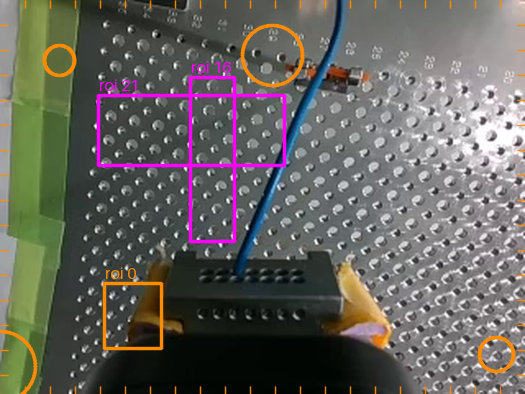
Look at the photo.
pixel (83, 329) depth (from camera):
454 millimetres
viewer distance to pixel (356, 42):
383 millimetres
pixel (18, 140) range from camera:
418 millimetres
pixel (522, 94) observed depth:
383 millimetres
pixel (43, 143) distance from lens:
417 millimetres
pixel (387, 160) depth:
403 millimetres
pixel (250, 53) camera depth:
389 millimetres
